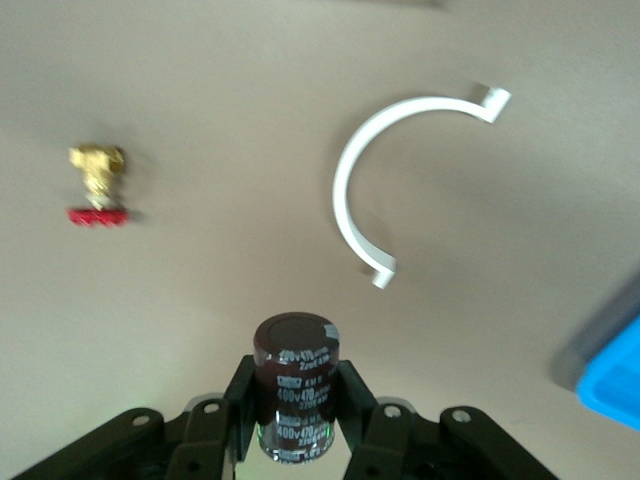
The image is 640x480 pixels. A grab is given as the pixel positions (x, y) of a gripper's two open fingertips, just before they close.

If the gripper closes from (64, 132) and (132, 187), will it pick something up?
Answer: Yes

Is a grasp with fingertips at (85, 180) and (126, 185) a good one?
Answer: Yes

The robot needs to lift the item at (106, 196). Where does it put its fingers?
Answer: [[68, 198], [146, 212]]

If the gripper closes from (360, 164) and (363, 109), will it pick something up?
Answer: No

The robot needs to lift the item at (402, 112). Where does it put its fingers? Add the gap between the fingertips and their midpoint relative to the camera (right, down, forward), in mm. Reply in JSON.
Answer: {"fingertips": [[337, 139], [369, 157]], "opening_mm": 32, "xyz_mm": [27, -84, 342]}

